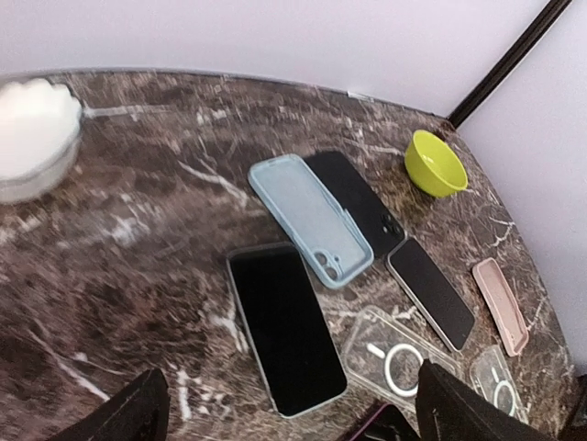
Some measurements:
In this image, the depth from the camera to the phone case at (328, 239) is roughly 322 mm.
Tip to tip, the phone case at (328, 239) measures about 155 mm.
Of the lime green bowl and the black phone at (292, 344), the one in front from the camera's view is the black phone.
